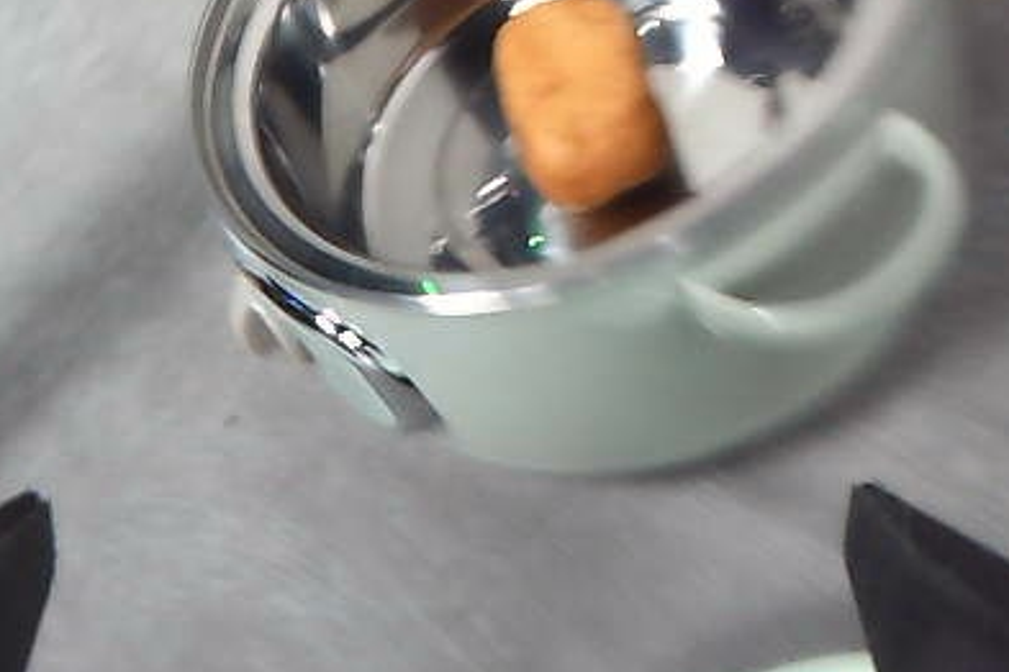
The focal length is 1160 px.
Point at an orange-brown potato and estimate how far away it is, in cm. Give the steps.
Position in the image: (586, 121)
Opposite edges: (546, 4), (613, 195)
Apparent size = √((613 - 546)² + (195 - 4)²) = 202 px
True size ≈ 7.1 cm
Depth = focal length · true size / apparent size = 1160 · 7.1 / 202 = 40.8 cm
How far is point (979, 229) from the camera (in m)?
0.40
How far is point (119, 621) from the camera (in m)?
0.45
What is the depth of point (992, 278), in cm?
39.0
